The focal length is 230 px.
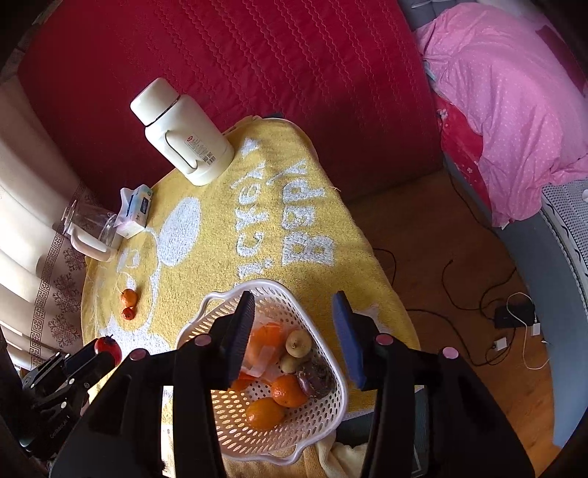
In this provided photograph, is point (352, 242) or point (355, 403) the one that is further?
point (352, 242)

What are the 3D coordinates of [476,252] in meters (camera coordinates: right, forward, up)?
(0.823, 0.756, -0.051)

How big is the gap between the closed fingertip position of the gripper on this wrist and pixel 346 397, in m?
0.090

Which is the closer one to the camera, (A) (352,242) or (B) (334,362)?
(B) (334,362)

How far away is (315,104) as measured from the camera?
0.779 meters

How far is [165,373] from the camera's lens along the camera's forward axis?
0.206ft

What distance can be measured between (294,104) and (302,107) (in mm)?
35

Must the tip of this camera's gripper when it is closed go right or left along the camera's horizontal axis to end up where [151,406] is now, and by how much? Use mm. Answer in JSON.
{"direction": "left", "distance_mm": 48}

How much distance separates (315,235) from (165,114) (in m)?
0.340

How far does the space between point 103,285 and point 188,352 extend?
2.151 ft

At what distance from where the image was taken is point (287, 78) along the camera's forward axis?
2.322ft

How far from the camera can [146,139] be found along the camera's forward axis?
78.3cm

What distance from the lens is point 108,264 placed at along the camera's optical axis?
516mm

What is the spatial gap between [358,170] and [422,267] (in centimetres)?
52.7

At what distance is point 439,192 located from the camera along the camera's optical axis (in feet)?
3.142

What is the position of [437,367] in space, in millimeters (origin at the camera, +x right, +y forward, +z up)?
(54, 61, -47)

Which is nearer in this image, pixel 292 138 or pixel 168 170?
pixel 292 138

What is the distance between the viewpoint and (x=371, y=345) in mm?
77

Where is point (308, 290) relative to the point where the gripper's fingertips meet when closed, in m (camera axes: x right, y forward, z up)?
(0.019, 0.137, -0.022)

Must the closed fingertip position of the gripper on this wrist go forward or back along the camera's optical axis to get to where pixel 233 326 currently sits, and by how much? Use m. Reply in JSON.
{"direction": "back", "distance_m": 0.038}

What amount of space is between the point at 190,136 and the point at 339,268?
1.150 ft

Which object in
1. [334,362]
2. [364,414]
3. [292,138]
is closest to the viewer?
[334,362]

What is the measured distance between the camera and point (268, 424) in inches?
7.06

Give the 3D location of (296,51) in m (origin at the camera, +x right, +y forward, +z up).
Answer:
(0.019, 0.632, 0.717)

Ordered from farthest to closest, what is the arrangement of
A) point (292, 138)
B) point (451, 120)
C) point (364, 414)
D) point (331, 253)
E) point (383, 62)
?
1. point (451, 120)
2. point (383, 62)
3. point (292, 138)
4. point (331, 253)
5. point (364, 414)

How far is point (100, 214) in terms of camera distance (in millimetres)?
480

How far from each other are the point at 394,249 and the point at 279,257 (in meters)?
0.794
